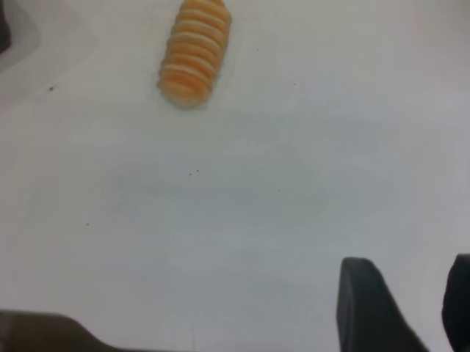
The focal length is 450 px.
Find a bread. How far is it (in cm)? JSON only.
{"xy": [194, 52], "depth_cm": 48.3}
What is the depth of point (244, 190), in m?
0.461
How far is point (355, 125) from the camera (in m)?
0.496
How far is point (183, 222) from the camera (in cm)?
44.5
